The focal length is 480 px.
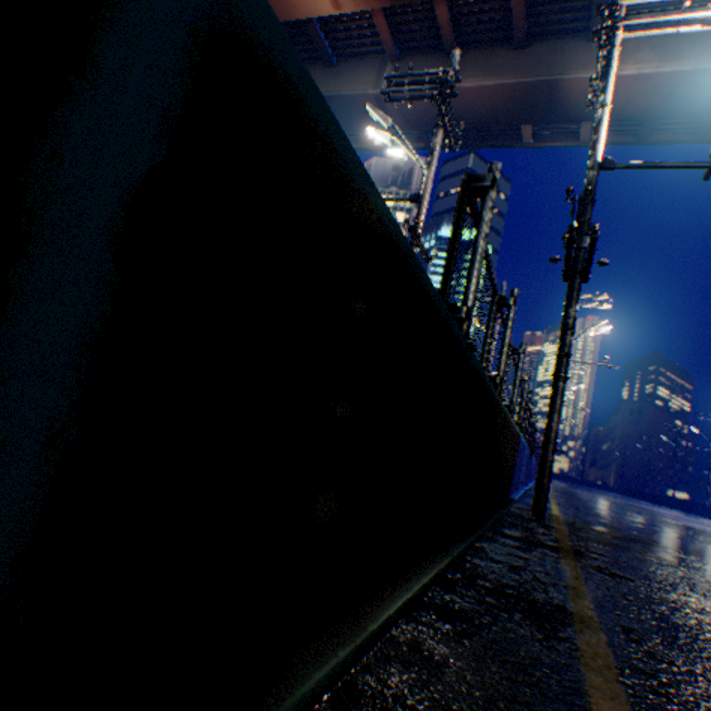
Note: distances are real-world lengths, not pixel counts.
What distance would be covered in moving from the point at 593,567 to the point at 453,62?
11.3 meters

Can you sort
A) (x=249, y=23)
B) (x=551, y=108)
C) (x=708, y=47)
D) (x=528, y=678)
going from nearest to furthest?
(x=249, y=23), (x=528, y=678), (x=708, y=47), (x=551, y=108)

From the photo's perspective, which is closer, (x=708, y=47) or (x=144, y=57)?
(x=144, y=57)

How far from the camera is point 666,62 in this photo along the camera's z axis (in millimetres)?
13875

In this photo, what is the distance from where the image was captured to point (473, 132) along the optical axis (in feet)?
67.0

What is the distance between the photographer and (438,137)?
10948mm

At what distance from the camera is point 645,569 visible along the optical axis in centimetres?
469

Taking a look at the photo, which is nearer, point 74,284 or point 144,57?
point 74,284

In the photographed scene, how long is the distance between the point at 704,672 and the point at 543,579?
112 centimetres

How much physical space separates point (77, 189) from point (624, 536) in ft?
29.4

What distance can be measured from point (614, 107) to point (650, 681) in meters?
18.0

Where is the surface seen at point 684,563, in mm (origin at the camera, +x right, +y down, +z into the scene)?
(4006, 2528, 5907)

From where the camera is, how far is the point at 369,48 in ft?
56.9

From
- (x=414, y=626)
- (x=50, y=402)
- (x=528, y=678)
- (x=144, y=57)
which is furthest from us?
(x=414, y=626)

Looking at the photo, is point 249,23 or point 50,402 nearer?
point 50,402

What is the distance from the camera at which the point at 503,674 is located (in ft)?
5.31

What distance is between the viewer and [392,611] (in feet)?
5.76

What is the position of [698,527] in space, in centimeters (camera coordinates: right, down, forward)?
(1294, 648, 1831)

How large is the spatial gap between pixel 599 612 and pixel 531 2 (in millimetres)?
16988

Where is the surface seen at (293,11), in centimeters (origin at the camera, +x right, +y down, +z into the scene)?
(-190, -1051, 1454)

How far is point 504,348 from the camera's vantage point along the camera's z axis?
5450 mm

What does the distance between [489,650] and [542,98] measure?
17873 mm

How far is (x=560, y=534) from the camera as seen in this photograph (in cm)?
587
